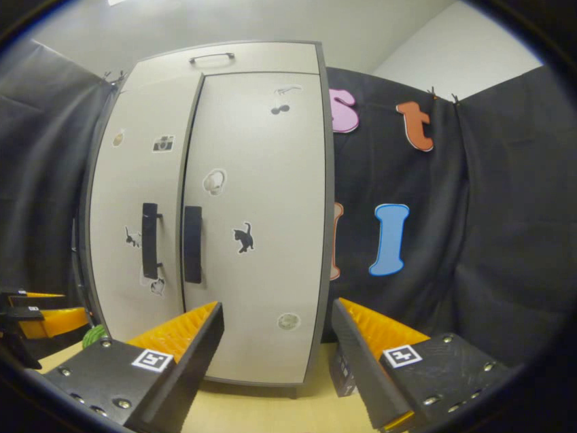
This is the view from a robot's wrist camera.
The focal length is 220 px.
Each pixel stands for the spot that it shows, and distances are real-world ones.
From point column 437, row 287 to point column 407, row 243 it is 0.295 meters.
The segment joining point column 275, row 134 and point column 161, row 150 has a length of 0.202 meters.
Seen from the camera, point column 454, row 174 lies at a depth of 0.691 meters.
